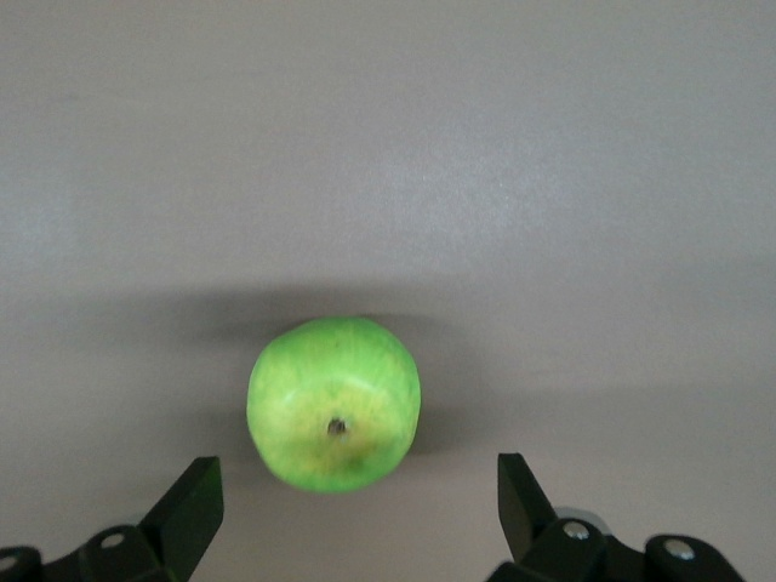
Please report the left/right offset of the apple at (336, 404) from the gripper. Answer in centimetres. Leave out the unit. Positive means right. -1.1
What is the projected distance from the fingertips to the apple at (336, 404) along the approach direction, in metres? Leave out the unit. 0.026
